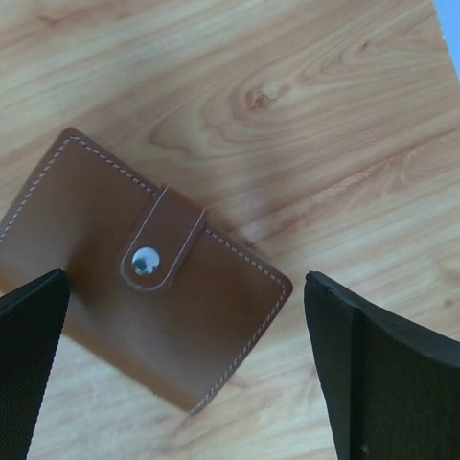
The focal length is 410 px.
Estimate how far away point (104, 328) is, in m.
0.158
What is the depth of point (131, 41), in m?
0.175
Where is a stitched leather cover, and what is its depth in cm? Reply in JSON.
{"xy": [173, 321], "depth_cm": 15.7}
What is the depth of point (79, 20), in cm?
17.4
